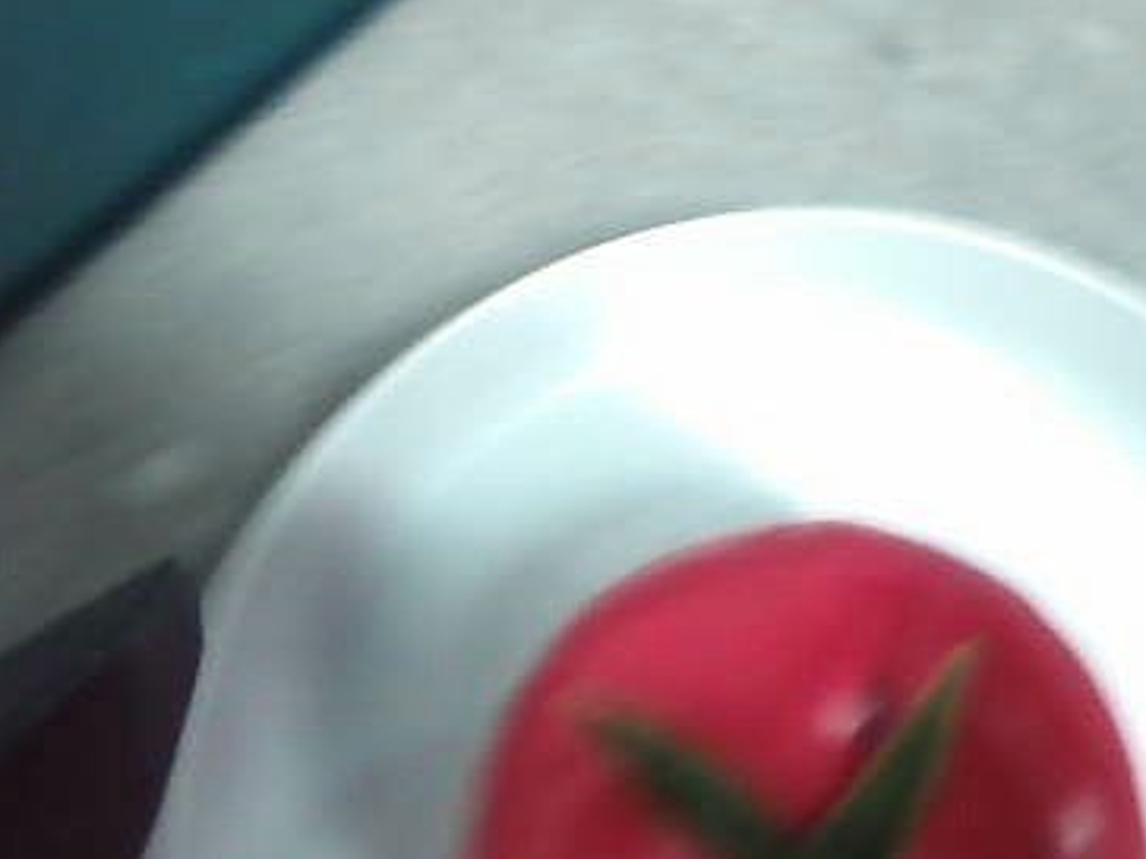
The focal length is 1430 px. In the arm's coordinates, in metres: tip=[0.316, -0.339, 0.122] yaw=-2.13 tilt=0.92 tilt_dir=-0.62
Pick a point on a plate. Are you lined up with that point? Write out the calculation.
Plate: pixel (708, 377)
Where the gripper would land if lowered straight down: (687, 702)
Offset right in the image ≈ 0.006 m
Offset up in the image ≈ 0.064 m
Image right, in the arm's axes = (cos(yaw), sin(yaw)) = (cos(-2.13), sin(-2.13)) = (-0.531, -0.848)
Image up, in the arm's axes = (-sin(yaw), cos(yaw)) = (0.848, -0.531)
Move = offset right × image right + offset up × image up = 0.006 × (-0.531, -0.848) + 0.064 × (0.848, -0.531) = (0.051, -0.039) m
New position = tip + move = (0.316, -0.339) + (0.051, -0.039) = (0.367, -0.378) m
Distance to move = √(0.051² + (-0.039)²) = 0.064 m
Lined up (within 0.02 m)? 0.064 ≥ 0.02, so no
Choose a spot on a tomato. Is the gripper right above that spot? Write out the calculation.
Tomato: pixel (809, 784)
Where the gripper would land if lowered straight down: (687, 702)
Offset right in the image ≈ 0.013 m
Offset up in the image ≈ -0.009 m
Image right, in the arm's axes = (cos(yaw), sin(yaw)) = (cos(-2.13), sin(-2.13)) = (-0.531, -0.848)
Image up, in the arm's axes = (-sin(yaw), cos(yaw)) = (0.848, -0.531)
Move = offset right × image right + offset up × image up = 0.013 × (-0.531, -0.848) + (-0.009) × (0.848, -0.531) = (-0.015, -0.006) m
New position = tip + move = (0.316, -0.339) + (-0.015, -0.006) = (0.301, -0.345) m
Distance to move = √((-0.015)² + (-0.006)²) = 0.016 m
Lined up (within 0.02 m)? 0.016 < 0.02, so yes
